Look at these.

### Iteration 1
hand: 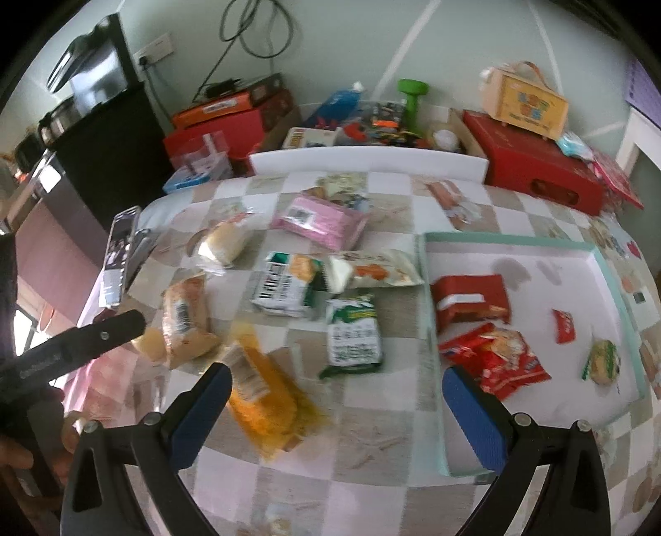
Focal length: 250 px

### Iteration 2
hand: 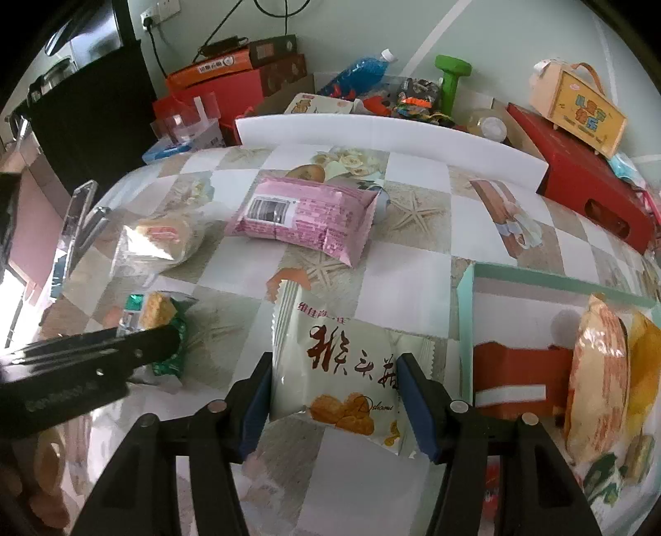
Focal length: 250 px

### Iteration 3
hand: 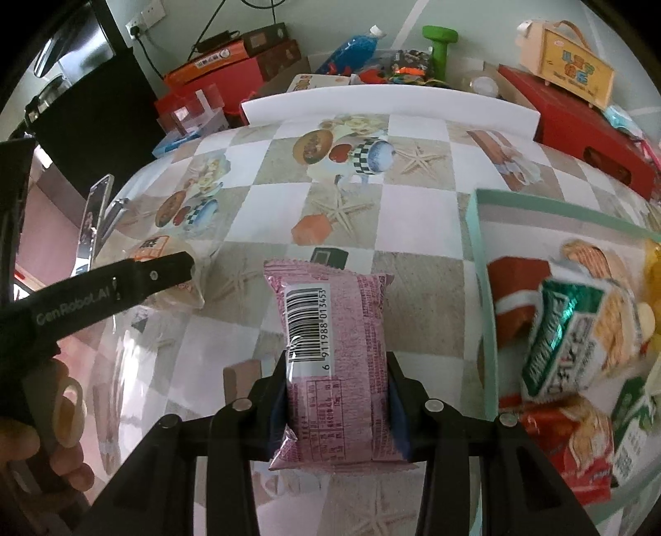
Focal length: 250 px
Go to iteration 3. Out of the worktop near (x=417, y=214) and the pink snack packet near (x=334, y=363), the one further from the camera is the worktop.
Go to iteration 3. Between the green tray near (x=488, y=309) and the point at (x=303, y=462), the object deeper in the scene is the green tray near (x=488, y=309).
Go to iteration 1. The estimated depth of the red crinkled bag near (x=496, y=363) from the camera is 14.9 centimeters.
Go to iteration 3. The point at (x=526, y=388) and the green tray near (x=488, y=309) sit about 4.6 centimeters from each other.
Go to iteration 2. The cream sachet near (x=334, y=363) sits 10.6 centimeters from the camera.
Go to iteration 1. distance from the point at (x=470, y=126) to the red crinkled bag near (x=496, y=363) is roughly 56.6 centimeters
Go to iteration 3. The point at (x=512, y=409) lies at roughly 9.2 centimeters from the camera.
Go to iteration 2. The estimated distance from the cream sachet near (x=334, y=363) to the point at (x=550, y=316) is 17.0 centimeters.
